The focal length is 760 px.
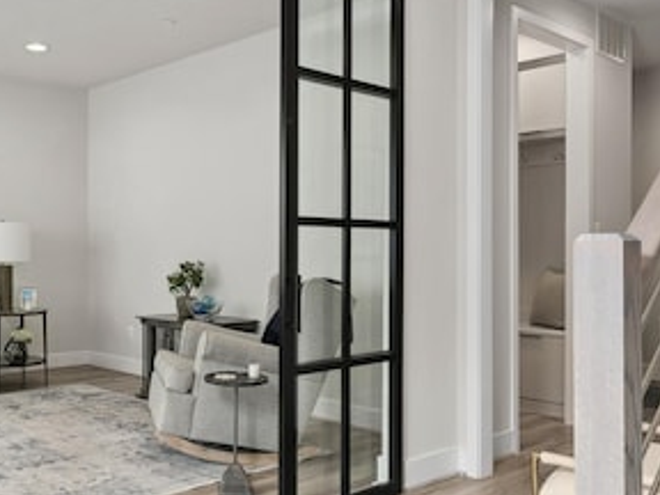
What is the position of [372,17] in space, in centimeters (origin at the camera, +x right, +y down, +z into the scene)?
(18, -106, 354)

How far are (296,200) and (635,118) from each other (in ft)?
16.1

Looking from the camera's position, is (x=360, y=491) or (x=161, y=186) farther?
(x=161, y=186)

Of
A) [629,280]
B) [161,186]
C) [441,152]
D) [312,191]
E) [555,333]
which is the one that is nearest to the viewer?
[629,280]

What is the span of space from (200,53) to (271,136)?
1133 mm

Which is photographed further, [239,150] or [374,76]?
[239,150]

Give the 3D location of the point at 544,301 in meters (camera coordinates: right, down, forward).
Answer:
(1.54, 0.39, 5.98)

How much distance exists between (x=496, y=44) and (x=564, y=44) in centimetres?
96

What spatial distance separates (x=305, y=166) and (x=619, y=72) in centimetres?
327

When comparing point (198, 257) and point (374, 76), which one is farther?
point (198, 257)

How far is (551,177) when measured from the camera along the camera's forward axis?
6793 millimetres

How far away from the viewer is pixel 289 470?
3127 mm

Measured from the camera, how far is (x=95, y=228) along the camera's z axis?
7.33 m

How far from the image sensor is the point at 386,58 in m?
3.62

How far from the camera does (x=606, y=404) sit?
123 centimetres

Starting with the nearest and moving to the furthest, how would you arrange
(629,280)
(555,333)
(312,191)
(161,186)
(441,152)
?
(629,280), (312,191), (441,152), (555,333), (161,186)

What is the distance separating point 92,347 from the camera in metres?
7.36

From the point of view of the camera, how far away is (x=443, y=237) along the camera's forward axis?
3971mm

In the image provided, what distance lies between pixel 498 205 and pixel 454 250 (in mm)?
718

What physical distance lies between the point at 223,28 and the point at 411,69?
7.53 feet

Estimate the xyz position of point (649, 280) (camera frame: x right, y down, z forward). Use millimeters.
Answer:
(494, 50, 1307)

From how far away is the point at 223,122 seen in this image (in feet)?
20.2

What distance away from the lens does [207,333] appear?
4182mm
